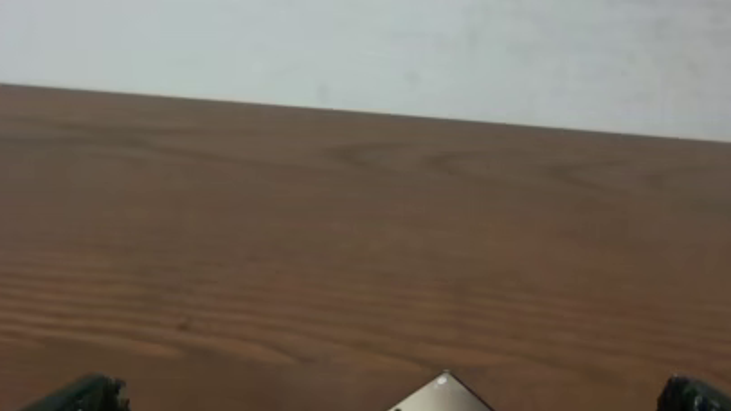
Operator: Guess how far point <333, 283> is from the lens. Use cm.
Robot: 38.2
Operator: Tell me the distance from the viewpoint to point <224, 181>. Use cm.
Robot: 48.4
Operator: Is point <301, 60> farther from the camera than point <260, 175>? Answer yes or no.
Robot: yes
